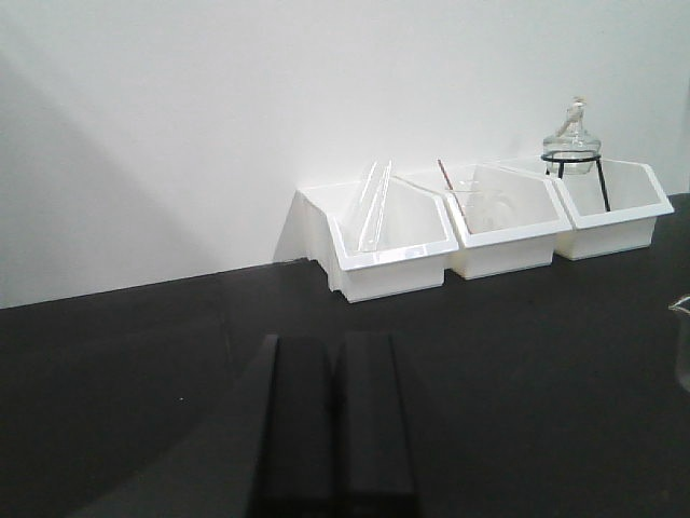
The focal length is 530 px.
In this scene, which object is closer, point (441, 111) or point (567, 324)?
point (567, 324)

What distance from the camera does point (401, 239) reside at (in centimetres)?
76.4

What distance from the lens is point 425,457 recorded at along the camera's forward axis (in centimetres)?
7.7

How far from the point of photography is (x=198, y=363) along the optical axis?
21.33 inches

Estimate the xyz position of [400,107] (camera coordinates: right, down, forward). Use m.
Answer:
(0.103, -0.196, 0.823)

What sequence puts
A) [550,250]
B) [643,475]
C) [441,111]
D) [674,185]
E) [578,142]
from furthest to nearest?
1. [674,185]
2. [441,111]
3. [578,142]
4. [550,250]
5. [643,475]

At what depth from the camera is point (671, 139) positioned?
97.7cm

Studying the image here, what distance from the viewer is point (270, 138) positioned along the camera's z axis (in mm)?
781

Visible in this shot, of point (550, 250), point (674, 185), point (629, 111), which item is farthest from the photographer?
point (674, 185)

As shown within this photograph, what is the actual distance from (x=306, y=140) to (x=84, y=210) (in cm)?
32.6

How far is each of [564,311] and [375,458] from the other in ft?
1.846

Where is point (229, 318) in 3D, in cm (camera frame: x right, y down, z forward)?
(-12.5, 10.1, 64.0)

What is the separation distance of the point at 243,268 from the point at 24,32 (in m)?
0.418

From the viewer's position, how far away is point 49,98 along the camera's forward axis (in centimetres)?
69.3

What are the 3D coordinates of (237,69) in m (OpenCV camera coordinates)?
(-0.133, -0.230, 0.744)

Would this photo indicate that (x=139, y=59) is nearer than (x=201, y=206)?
Yes

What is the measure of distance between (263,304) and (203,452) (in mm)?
602

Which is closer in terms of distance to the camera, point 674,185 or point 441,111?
point 441,111

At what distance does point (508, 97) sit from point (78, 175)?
660 mm

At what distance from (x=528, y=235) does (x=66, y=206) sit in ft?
2.007

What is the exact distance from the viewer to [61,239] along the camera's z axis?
73.8 centimetres

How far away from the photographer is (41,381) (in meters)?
0.534

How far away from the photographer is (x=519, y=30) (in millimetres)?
843
